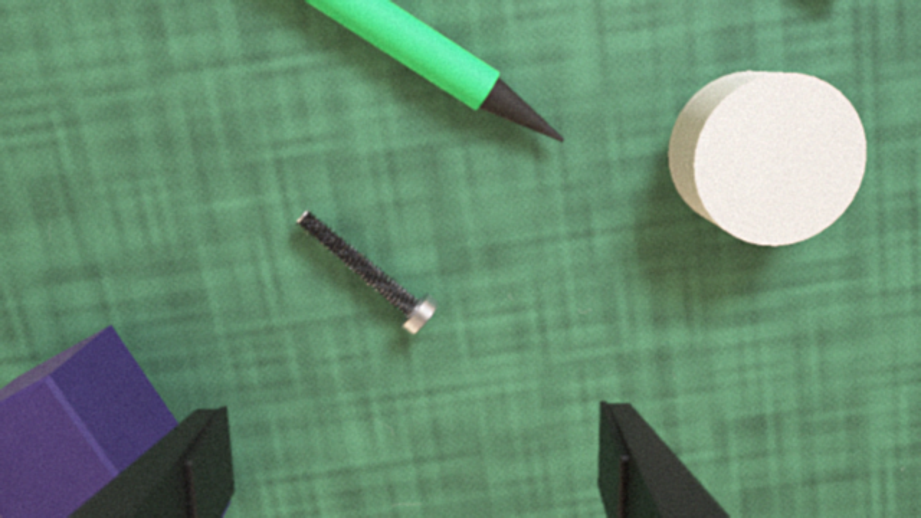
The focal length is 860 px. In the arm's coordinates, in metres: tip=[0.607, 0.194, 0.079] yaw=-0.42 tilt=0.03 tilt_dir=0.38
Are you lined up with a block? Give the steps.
Block: pixel (75, 426)
Going straight down, the gripper lands at: (423, 327)
Error right in the image ~ -0.080 m
Error up in the image ~ -0.013 m
Image right, in the arm's axes = (cos(yaw), sin(yaw)) = (cos(-0.42), sin(-0.42)) = (0.913, -0.408)
Image up, in the arm's axes = (-sin(yaw), cos(yaw)) = (0.408, 0.913)
Move = error right * image right + error up * image up = -0.080 * (0.913, -0.408) + (-0.013) * (0.408, 0.913) = (-0.078, 0.021) m
Goal = tip + move = (0.607, 0.194) + (-0.078, 0.021) = (0.529, 0.215) m
Distance to move = sqrt((-0.078)**2 + 0.021**2) = 0.081 m
Lined up (within 0.02 m)? 0.081 >= 0.02, so no
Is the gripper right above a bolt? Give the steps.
Bolt: pixel (373, 275)
Going straight down, the gripper lands at: (423, 327)
Error right in the image ~ -0.013 m
Error up in the image ~ 0.014 m
Image right, in the arm's axes = (cos(yaw), sin(yaw)) = (cos(-0.42), sin(-0.42)) = (0.913, -0.408)
Image up, in the arm's axes = (-sin(yaw), cos(yaw)) = (0.408, 0.913)
Move = error right * image right + error up * image up = -0.013 * (0.913, -0.408) + 0.014 * (0.408, 0.913) = (-0.006, 0.018) m
Goal = tip + move = (0.607, 0.194) + (-0.006, 0.018) = (0.601, 0.212) m
Distance to move = sqrt((-0.006)**2 + 0.018**2) = 0.019 m
Lined up (within 0.02 m)? 0.019 < 0.02, so yes
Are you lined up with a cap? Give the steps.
Cap: pixel (767, 156)
Going straight down, the gripper lands at: (423, 327)
Error right in the image ~ 0.081 m
Error up in the image ~ 0.044 m
Image right, in the arm's axes = (cos(yaw), sin(yaw)) = (cos(-0.42), sin(-0.42)) = (0.913, -0.408)
Image up, in the arm's axes = (-sin(yaw), cos(yaw)) = (0.408, 0.913)
Move = error right * image right + error up * image up = 0.081 * (0.913, -0.408) + 0.044 * (0.408, 0.913) = (0.092, 0.007) m
Goal = tip + move = (0.607, 0.194) + (0.092, 0.007) = (0.699, 0.201) m
Distance to move = sqrt(0.092**2 + 0.007**2) = 0.092 m
Lined up (within 0.02 m)? 0.092 >= 0.02, so no
